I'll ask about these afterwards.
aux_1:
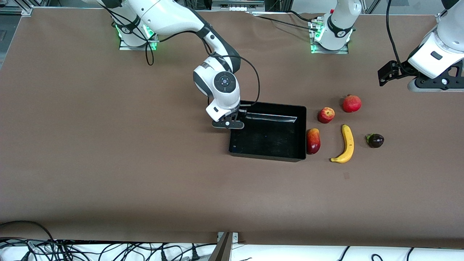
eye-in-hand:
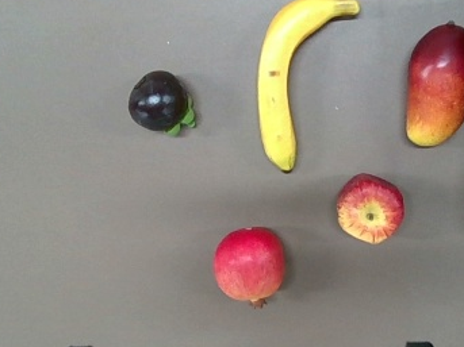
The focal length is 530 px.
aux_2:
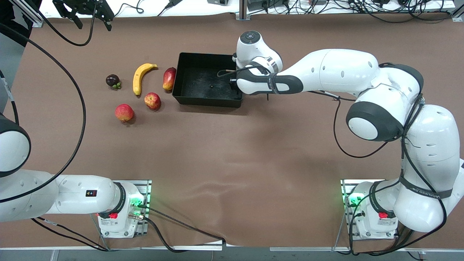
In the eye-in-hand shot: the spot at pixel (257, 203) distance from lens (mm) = 594
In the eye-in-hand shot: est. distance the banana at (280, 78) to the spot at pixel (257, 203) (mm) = 148
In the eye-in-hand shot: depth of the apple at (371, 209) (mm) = 507
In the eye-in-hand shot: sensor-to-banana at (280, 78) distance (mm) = 523
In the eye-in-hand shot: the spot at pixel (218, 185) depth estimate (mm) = 598
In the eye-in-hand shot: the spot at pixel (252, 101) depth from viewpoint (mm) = 570
